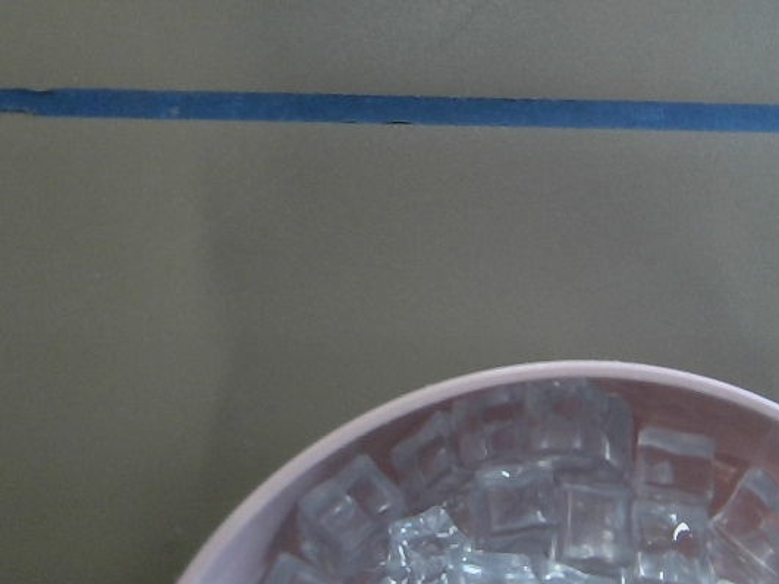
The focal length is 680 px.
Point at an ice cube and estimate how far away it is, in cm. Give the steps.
Location: (672, 460)
Edge pixels: (636, 459), (712, 469)
Apparent size = sqrt((712 - 636)^2 + (469 - 459)^2) = 77 px
Real size: about 2.3 cm
Distance = focal length * real size / apparent size = 680 * 2.3 / 77 = 20.3 cm
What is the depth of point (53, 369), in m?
0.237
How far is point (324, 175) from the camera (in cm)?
24.1
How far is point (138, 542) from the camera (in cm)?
23.9
